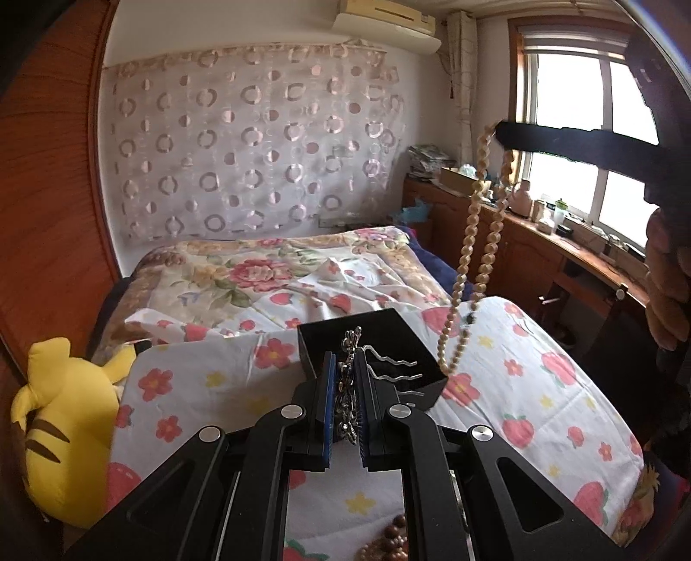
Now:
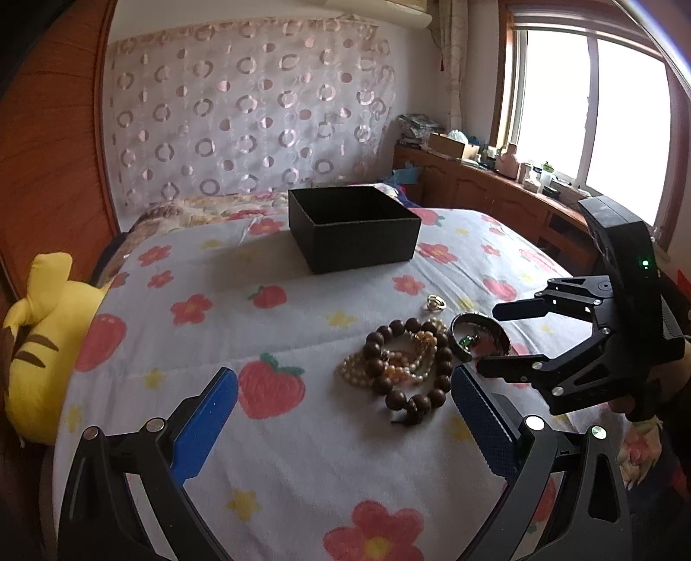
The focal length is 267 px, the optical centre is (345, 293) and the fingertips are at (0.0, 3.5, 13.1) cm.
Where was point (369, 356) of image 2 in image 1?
[385, 548]
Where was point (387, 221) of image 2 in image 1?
[410, 381]
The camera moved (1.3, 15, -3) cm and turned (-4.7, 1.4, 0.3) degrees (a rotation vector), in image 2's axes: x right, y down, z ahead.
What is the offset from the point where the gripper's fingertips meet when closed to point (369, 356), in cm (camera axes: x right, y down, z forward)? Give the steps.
In image 1: (385, 548)
Lens distortion: too large to triangulate
Estimated depth ≈ 18.4 cm
Right of the camera = (x − centre x) × depth ÷ focal length = (369 − 345) × 18.4 ÷ 267 = 1.7 cm
Down from the camera = (y − centre y) × depth ÷ focal length = (356 − 293) × 18.4 ÷ 267 = 4.3 cm
Offset = (right, down, depth) − fingertips = (1.7, 4.3, 18.4) − (0.0, 3.5, 13.1) = (1.7, 0.8, 5.3) cm
Would the fingertips close on that exact spot? no
